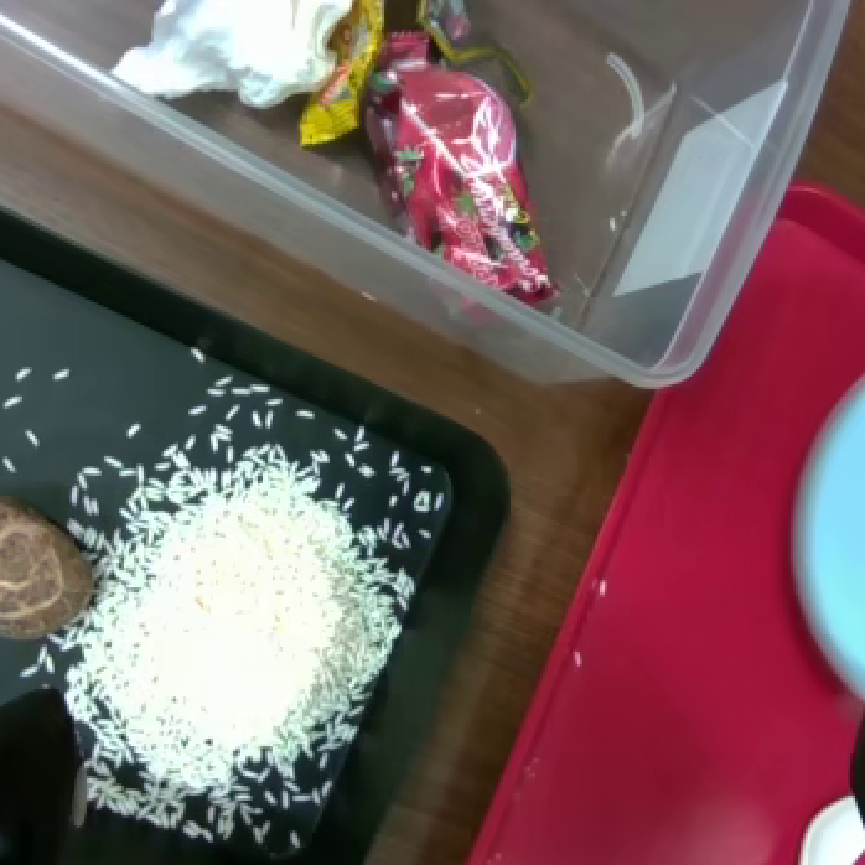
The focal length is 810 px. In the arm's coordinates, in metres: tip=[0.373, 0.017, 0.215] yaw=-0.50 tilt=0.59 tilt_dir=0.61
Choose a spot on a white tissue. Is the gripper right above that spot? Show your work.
White tissue: pixel (231, 45)
Spot straight below the gripper: (302, 574)
Error right in the picture ~ -0.032 m
Error up in the picture ~ 0.190 m
Picture right, in the arm's axes = (cos(yaw), sin(yaw)) = (cos(-0.50), sin(-0.50)) = (0.878, -0.479)
Picture up, in the arm's axes = (-sin(yaw), cos(yaw)) = (0.479, 0.878)
Move = error right * picture right + error up * picture up = -0.032 * (0.878, -0.479) + 0.190 * (0.479, 0.878) = (0.063, 0.182) m
Goal = tip + move = (0.373, 0.017) + (0.063, 0.182) = (0.436, 0.199) m
Distance to move = sqrt(0.063**2 + 0.182**2) = 0.193 m
Lined up (within 0.02 m)? 0.193 >= 0.02, so no
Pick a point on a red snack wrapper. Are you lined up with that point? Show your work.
Red snack wrapper: pixel (439, 122)
Spot straight below the gripper: (302, 574)
Error right in the picture ~ 0.043 m
Error up in the picture ~ 0.168 m
Picture right, in the arm's axes = (cos(yaw), sin(yaw)) = (cos(-0.50), sin(-0.50)) = (0.878, -0.479)
Picture up, in the arm's axes = (-sin(yaw), cos(yaw)) = (0.479, 0.878)
Move = error right * picture right + error up * picture up = 0.043 * (0.878, -0.479) + 0.168 * (0.479, 0.878) = (0.118, 0.127) m
Goal = tip + move = (0.373, 0.017) + (0.118, 0.127) = (0.491, 0.144) m
Distance to move = sqrt(0.118**2 + 0.127**2) = 0.173 m
Lined up (within 0.02 m)? 0.173 >= 0.02, so no
